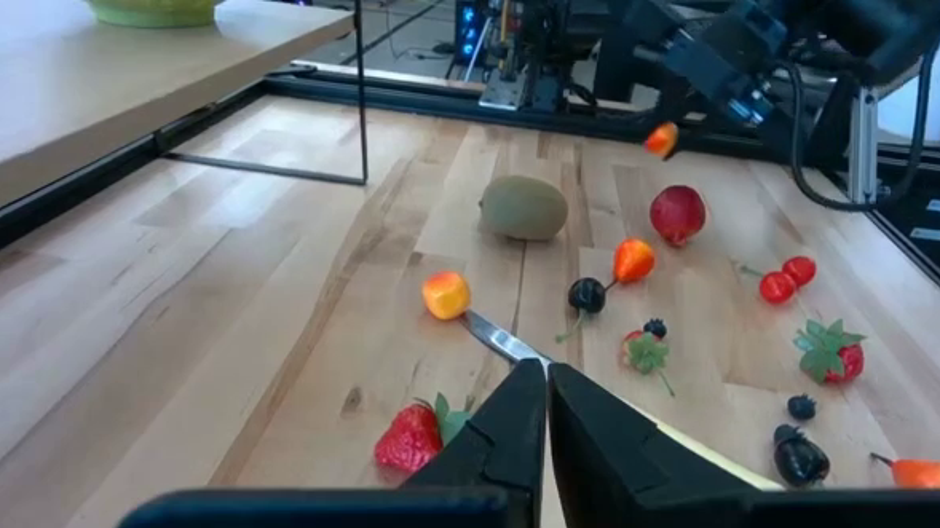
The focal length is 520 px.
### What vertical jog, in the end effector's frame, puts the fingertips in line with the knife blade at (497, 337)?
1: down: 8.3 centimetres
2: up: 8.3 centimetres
1

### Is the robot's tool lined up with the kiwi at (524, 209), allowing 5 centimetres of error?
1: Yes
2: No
1

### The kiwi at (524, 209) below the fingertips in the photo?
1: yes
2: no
2

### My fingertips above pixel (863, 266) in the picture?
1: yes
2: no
2

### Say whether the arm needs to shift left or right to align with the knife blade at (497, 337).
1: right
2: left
2

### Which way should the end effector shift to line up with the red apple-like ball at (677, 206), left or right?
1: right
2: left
1

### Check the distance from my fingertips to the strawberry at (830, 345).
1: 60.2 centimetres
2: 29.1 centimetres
2

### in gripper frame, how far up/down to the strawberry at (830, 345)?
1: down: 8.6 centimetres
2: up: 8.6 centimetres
1

